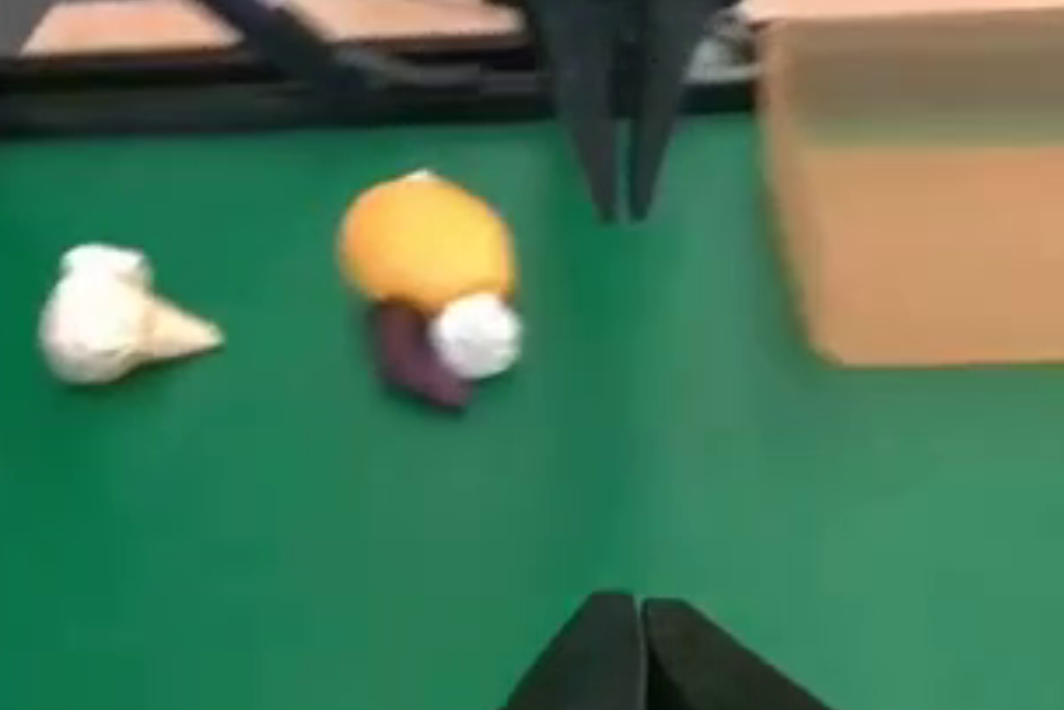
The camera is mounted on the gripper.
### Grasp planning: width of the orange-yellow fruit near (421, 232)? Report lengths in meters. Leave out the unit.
0.067

